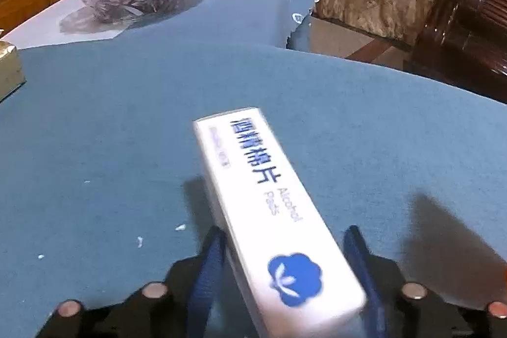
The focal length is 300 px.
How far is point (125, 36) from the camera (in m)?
0.329
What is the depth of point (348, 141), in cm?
21.4
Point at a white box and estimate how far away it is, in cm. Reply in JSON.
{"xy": [300, 287], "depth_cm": 8.2}
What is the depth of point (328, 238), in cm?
9.4
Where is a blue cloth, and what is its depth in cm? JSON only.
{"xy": [55, 183], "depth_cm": 16.2}
